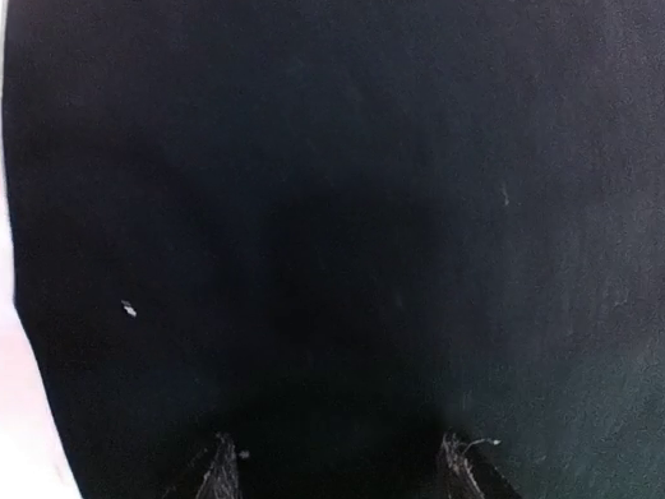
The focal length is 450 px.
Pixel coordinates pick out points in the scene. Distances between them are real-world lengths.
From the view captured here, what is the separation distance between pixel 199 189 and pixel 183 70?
29mm

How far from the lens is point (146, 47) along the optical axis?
0.314ft

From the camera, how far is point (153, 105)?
9.6 centimetres

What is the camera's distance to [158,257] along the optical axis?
96 mm

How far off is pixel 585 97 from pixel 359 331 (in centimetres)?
8.2

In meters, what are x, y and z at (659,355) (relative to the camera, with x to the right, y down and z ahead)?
(0.091, 0.031, 0.101)

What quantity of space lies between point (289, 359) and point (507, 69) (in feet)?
0.281

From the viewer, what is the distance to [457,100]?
0.098 metres

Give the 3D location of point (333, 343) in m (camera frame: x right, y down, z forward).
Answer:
(0.000, 0.021, 0.098)

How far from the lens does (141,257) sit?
0.316ft

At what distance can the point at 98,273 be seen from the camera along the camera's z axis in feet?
0.315

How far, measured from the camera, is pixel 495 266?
3.89 inches

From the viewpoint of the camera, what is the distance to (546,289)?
0.099 meters

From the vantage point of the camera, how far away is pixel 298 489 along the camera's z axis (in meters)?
0.098

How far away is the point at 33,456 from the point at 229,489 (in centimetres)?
6.2

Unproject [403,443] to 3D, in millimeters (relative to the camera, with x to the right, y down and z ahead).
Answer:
(17, 46, 98)

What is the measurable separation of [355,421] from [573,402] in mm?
56

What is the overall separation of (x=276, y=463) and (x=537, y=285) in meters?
0.074
